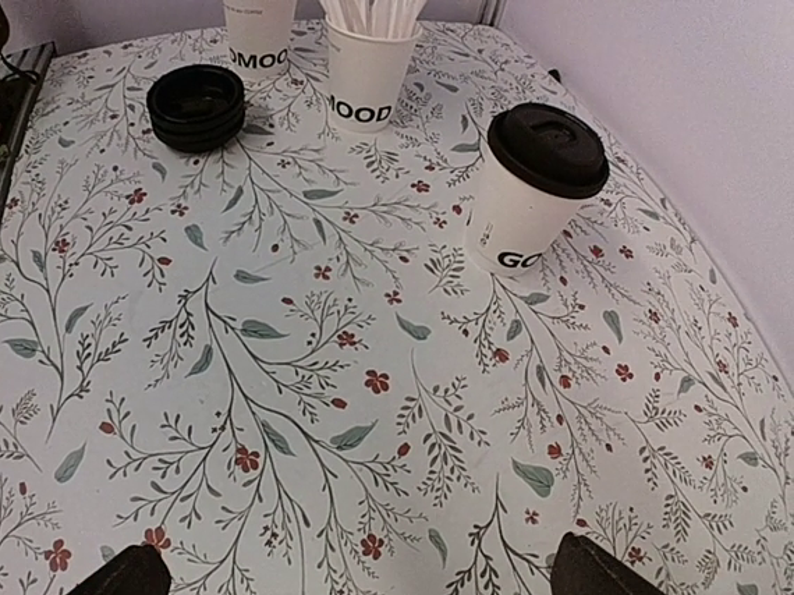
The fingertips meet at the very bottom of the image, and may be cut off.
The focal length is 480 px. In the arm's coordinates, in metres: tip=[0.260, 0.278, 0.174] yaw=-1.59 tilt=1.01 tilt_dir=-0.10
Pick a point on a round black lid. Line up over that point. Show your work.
Round black lid: at (545, 145)
Spot straight below the gripper: (316, 589)
Offset right in the picture ≈ 0.130 m
Offset up in the picture ≈ 0.234 m
Picture right, in the arm's axes = (cos(yaw), sin(yaw)) = (cos(-1.59), sin(-1.59)) = (-0.019, -1.000)
Picture up, in the arm's axes = (-sin(yaw), cos(yaw)) = (1.000, -0.019)
Move = offset right · picture right + offset up · picture up = 0.130 · (-0.019, -1.000) + 0.234 · (1.000, -0.019) = (0.232, -0.134) m
New position = tip + move = (0.260, 0.278) + (0.232, -0.134) = (0.492, 0.144) m
Distance to move = √(0.232² + (-0.134)²) = 0.268 m
Lined up before moving (within 0.02 m)? 0.268 ≥ 0.02, so no
